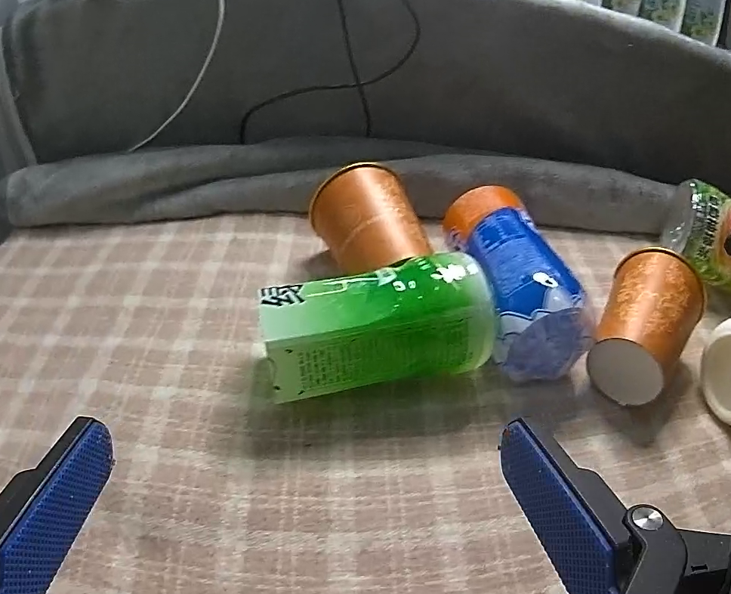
Give me the direct distance from the surface at column 633, row 280 to the surface at column 467, row 548.
(1) 29.3 centimeters (2) 18.7 centimeters
(2) 18.7 centimeters
What's the depth of the surface at column 466, row 363 in this frame?
(1) 23.8 centimeters (2) 34.8 centimeters (3) 16.2 centimeters (4) 11.1 centimeters
(1) 23.8 centimeters
How far does the surface at column 313, row 533 sit from the surface at column 466, row 363?
(1) 11.4 centimeters (2) 22.5 centimeters
(1) 11.4 centimeters
Distance from camera to the surface at column 292, row 221 minus distance to the surface at column 467, row 548: what is it?
(1) 18.9 centimeters (2) 11.0 centimeters
(1) 18.9 centimeters
Give me the depth of the surface at column 513, row 287.
(1) 41.5 centimeters (2) 24.4 centimeters
(2) 24.4 centimeters
Say whether the surface at column 633, row 280 is located less than 33 centimeters from the camera that shot this.
(1) Yes (2) No
(1) Yes
Does the surface at column 475, row 89 fall at a range of less than 20 centimeters from the camera?
(1) No (2) Yes
(1) No
